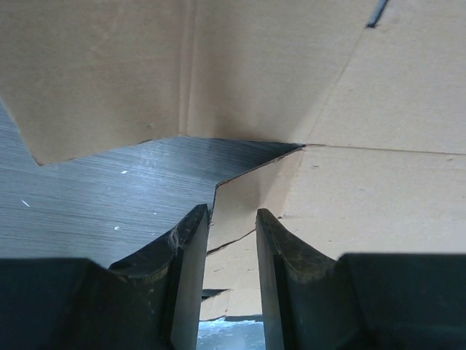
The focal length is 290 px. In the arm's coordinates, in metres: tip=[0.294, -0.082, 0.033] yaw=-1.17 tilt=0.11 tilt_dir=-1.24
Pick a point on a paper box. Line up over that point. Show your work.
Paper box: pixel (100, 74)
Spot straight below the gripper: (225, 175)
Gap right in the picture ≈ -0.047 m
Gap up in the picture ≈ 0.068 m
Picture right, in the arm's axes = (cos(yaw), sin(yaw)) = (cos(-1.17), sin(-1.17)) = (0.390, -0.921)
Picture up, in the arm's axes = (-sin(yaw), cos(yaw)) = (0.921, 0.390)
Move = gap right · picture right + gap up · picture up = -0.047 · (0.390, -0.921) + 0.068 · (0.921, 0.390) = (0.044, 0.070) m
Goal = tip + move = (0.294, -0.082) + (0.044, 0.070) = (0.338, -0.012) m
Distance to move = √(0.044² + 0.070²) = 0.083 m
Lined up before the move (within 0.02 m)? 0.083 ≥ 0.02, so no
